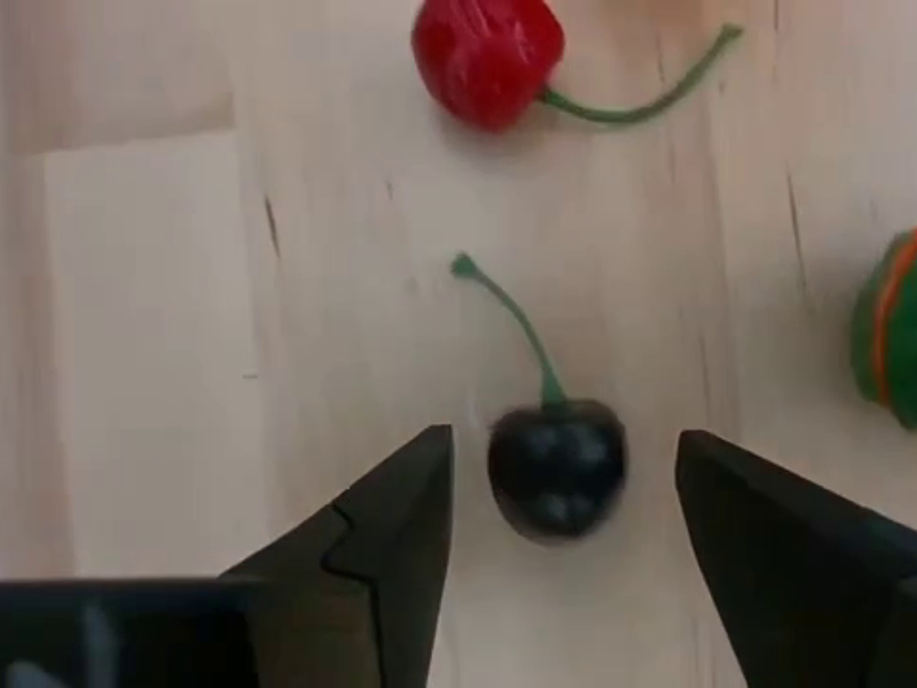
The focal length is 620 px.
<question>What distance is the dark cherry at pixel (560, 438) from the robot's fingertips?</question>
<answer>The dark cherry at pixel (560, 438) is 6 millimetres away.</answer>
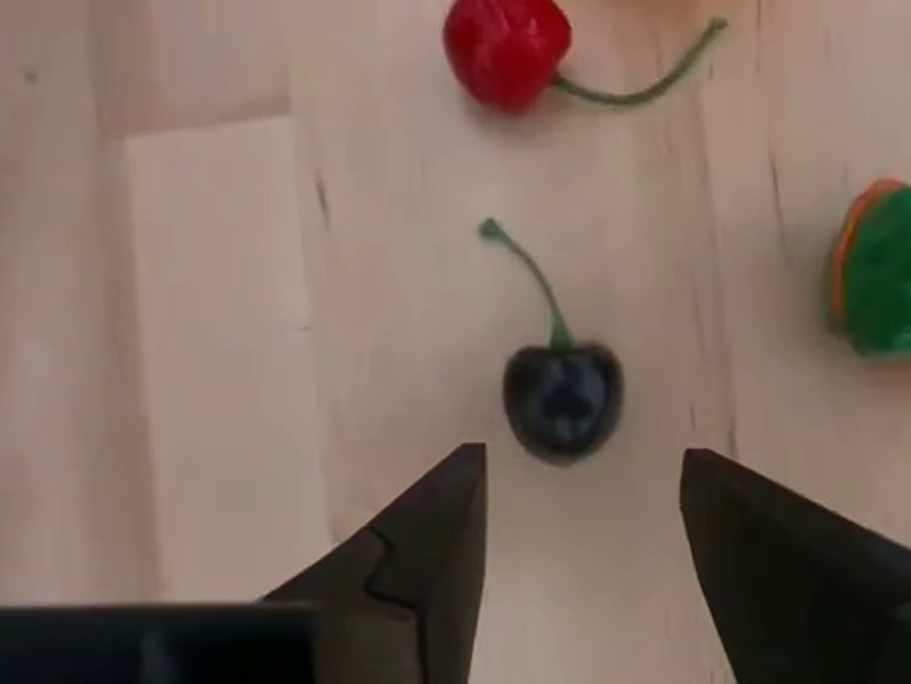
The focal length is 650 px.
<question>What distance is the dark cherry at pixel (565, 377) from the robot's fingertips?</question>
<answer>The dark cherry at pixel (565, 377) is 26 millimetres away.</answer>
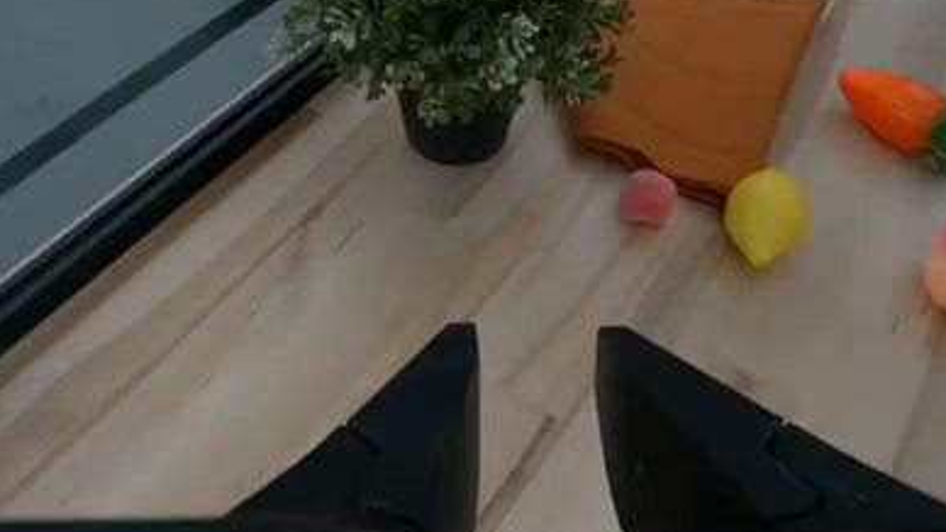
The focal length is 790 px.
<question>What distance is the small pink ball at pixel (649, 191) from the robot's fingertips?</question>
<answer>The small pink ball at pixel (649, 191) is 354 millimetres away.</answer>
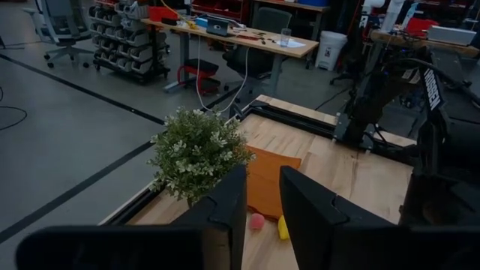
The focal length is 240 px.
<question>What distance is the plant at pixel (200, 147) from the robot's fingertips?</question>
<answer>The plant at pixel (200, 147) is 310 millimetres away.</answer>
